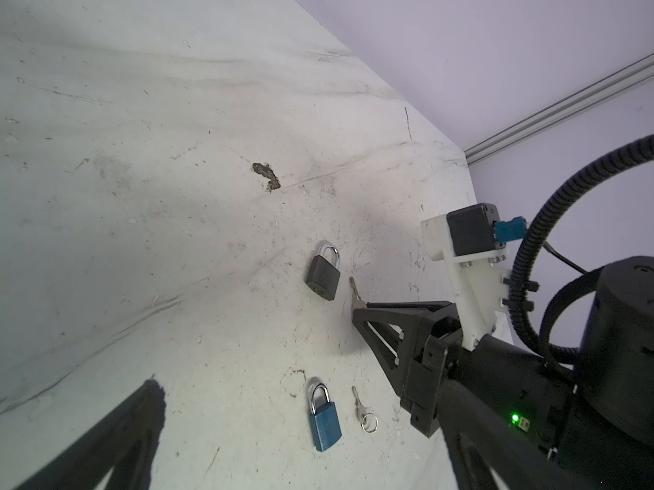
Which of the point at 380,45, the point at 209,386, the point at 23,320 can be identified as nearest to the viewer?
the point at 23,320

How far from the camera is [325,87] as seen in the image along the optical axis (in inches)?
14.45

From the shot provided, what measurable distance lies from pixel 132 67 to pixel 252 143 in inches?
4.02

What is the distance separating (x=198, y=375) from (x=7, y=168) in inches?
5.95

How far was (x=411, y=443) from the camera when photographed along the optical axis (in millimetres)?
298

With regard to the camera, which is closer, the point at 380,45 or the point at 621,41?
the point at 380,45

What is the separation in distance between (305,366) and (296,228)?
0.12m

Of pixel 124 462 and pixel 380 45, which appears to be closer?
pixel 124 462

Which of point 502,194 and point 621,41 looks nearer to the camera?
point 621,41

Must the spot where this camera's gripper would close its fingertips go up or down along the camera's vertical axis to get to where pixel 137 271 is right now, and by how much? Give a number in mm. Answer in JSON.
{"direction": "up", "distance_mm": 34}

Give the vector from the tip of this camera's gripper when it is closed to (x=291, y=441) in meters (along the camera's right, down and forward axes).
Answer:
(-0.018, 0.087, 0.111)

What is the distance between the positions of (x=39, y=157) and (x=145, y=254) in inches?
2.95

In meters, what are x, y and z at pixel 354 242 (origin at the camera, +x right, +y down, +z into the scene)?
(0.030, -0.003, 0.322)

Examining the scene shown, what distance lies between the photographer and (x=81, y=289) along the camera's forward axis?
142 millimetres

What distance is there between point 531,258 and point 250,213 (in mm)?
201

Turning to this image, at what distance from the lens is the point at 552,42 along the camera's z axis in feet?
1.65

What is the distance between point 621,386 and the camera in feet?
0.45

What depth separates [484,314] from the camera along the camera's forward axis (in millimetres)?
206

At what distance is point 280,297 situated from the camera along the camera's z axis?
0.23 m

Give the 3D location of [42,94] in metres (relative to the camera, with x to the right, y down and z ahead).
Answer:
(-0.171, -0.085, 0.151)

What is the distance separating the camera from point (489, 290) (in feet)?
0.66

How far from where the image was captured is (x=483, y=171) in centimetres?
73.0

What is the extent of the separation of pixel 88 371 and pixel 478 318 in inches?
9.44

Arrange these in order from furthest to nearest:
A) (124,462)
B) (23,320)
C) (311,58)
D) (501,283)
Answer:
(311,58) > (501,283) > (23,320) > (124,462)

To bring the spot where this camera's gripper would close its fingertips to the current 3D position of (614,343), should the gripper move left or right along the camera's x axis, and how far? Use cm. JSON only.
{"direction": "right", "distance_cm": 13.8}

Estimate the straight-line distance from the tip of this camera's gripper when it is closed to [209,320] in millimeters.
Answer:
117

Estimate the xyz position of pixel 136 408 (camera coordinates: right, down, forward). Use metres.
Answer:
(-0.055, 0.044, 0.076)
